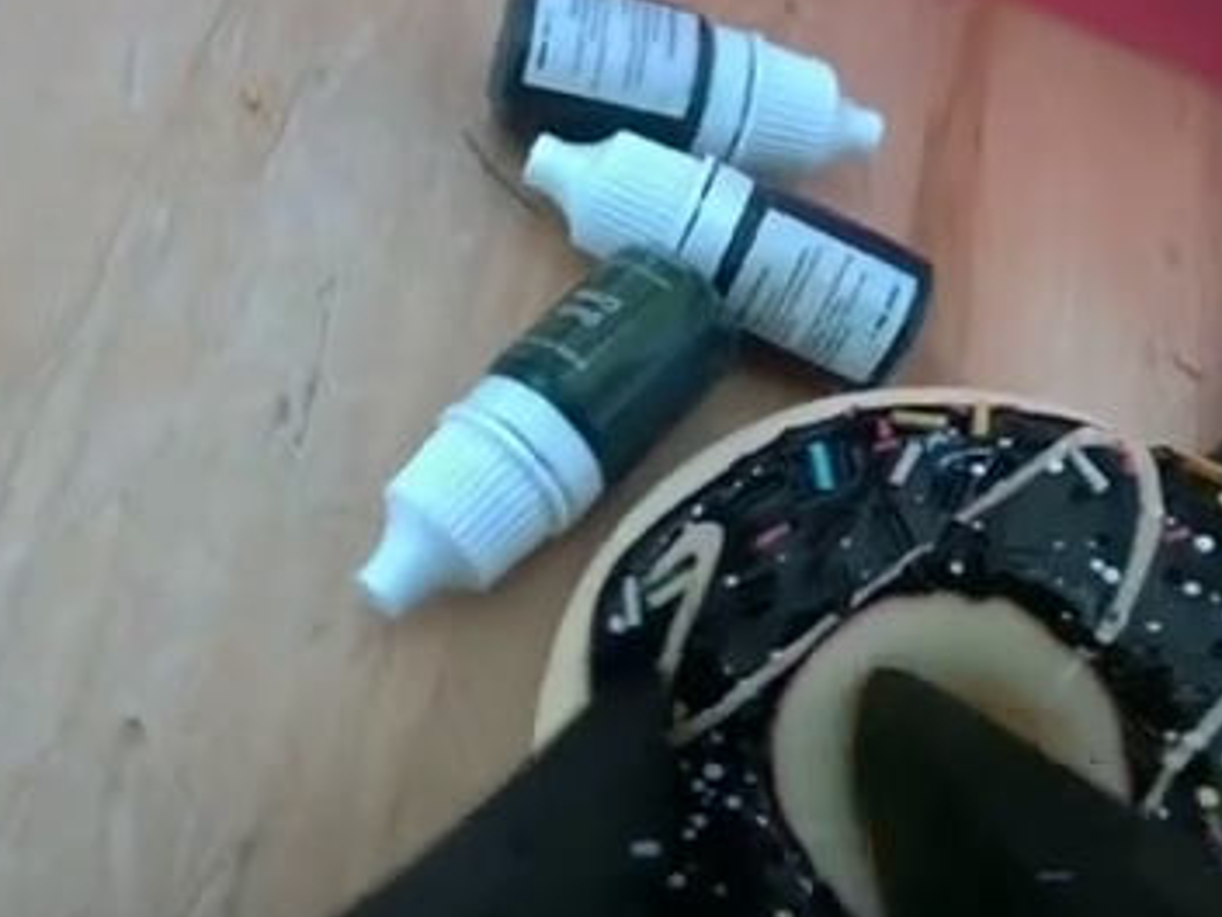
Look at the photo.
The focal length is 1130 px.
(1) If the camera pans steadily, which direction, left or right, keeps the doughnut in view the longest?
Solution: right
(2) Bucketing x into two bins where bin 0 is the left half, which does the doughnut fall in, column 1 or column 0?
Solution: column 1
